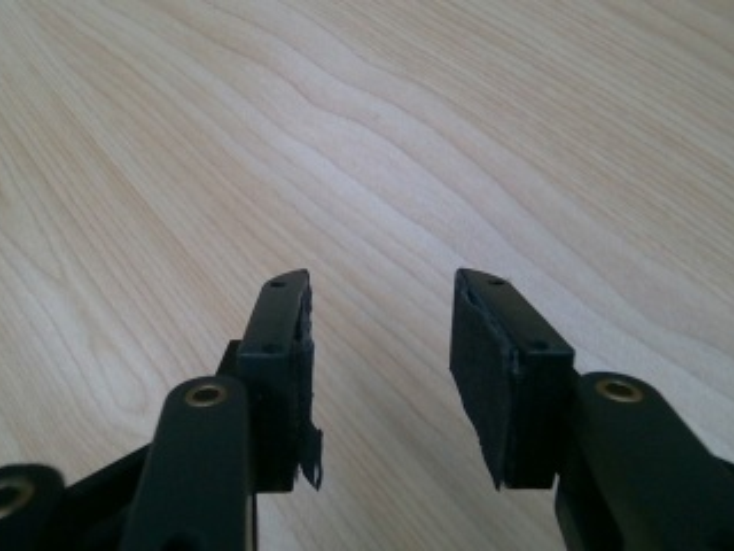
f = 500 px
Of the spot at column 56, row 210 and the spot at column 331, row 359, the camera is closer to the spot at column 331, row 359.
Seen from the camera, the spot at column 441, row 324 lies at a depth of 0.151 m.
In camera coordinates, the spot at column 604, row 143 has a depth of 0.172 m.
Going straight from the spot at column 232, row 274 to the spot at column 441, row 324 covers 0.068 m.
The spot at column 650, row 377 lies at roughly 0.143 m from the camera.
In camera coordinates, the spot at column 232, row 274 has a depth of 0.159 m.
